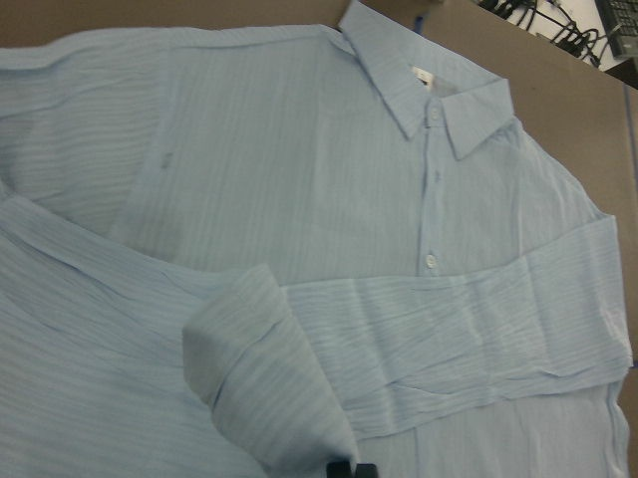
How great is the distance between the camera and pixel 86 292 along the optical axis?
273mm

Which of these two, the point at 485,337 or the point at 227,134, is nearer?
the point at 227,134

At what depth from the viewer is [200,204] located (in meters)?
0.319

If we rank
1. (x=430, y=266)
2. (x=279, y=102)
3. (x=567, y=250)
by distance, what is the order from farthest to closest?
(x=567, y=250) > (x=430, y=266) > (x=279, y=102)

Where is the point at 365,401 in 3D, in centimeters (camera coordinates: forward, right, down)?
(34.9, 3.5, 12.1)

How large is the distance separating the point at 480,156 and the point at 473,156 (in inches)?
0.47

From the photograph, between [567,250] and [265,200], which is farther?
[567,250]

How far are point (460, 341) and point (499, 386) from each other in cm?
6.1

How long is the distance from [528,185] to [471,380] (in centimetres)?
23.2

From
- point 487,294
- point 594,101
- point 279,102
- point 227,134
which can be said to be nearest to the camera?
point 227,134

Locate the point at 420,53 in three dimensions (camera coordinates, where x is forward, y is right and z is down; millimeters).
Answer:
(464, 101, -189)

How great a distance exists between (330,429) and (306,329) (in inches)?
6.42

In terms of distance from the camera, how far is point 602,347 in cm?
50.2

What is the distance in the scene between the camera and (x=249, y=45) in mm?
366

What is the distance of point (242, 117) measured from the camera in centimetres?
34.9

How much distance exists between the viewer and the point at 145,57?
1.051 ft

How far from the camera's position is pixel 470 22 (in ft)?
1.690

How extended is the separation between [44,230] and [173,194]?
79 mm

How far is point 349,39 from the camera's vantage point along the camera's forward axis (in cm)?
41.5

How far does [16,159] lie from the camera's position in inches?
10.59

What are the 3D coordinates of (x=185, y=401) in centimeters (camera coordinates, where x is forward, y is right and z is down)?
(28.8, -8.3, 9.9)

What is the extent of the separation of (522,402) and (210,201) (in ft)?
1.107
